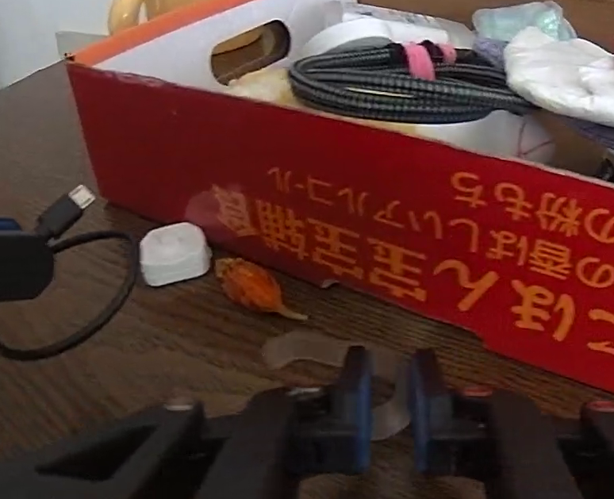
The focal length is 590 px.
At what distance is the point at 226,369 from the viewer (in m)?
0.184

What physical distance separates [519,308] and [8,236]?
0.143m

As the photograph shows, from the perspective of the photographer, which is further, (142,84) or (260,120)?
(142,84)

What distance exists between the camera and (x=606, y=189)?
0.396 ft

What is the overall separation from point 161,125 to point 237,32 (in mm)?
122

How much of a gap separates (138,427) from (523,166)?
0.331 ft

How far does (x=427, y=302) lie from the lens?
0.178m

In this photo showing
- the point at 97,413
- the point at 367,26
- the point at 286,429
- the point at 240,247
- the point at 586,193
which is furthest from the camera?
the point at 367,26

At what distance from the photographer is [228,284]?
0.674ft

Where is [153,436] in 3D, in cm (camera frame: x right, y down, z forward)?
(-2.2, 2.6, 7.9)

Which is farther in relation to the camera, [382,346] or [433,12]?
[433,12]

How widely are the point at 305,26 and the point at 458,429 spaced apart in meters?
0.304

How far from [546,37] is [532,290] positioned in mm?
136

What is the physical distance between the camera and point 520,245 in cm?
14.4

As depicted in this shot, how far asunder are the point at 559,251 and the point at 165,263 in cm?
13.9

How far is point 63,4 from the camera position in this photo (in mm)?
1150

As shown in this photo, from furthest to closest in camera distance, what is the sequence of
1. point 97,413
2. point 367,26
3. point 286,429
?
point 367,26 → point 97,413 → point 286,429

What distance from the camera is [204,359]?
188 millimetres

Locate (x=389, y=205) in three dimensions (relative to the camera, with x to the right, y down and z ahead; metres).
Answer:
(0.023, -0.012, 0.163)

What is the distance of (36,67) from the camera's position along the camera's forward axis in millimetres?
1356

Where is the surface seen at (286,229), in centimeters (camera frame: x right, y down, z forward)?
(-0.7, -0.7, 19.8)

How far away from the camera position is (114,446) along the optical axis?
0.079m

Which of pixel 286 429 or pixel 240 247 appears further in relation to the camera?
pixel 240 247
